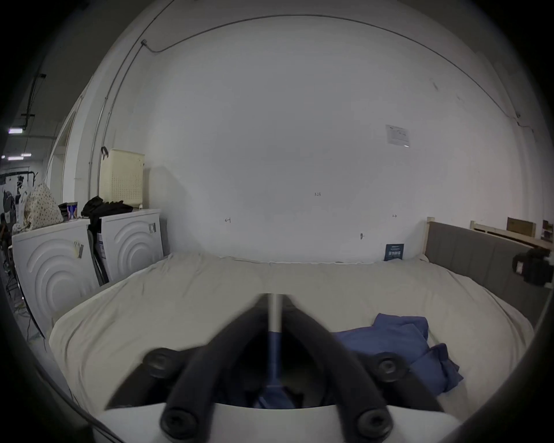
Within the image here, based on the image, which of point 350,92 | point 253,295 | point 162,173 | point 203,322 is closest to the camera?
point 203,322

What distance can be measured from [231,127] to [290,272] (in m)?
1.08

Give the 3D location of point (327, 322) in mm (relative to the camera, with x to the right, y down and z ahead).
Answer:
(170, 344, 478)

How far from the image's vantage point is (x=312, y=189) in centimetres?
107.5

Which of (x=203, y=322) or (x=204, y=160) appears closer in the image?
(x=203, y=322)

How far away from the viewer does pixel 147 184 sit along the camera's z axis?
46.77 inches

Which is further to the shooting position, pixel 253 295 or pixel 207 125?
pixel 207 125

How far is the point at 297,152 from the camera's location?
1.05 meters

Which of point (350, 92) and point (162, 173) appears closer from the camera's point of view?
point (350, 92)

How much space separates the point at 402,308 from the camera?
476mm

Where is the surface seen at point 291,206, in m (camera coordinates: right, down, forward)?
(0.098, -0.104, 1.103)

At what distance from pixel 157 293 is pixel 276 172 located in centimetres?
98.6

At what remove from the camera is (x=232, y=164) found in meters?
1.10

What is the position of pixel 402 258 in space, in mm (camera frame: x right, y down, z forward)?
(1024, 297, 1070)

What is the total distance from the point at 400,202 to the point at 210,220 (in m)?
1.47

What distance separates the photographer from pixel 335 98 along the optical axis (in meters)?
0.96

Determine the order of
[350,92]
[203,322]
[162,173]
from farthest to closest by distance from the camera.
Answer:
[162,173]
[350,92]
[203,322]

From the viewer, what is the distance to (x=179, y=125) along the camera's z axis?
1.09m

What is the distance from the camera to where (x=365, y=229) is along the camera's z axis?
1.08m

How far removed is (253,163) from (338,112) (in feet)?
2.41

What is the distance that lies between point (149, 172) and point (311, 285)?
160.7 centimetres

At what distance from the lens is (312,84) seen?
0.95m

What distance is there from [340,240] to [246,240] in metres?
0.67
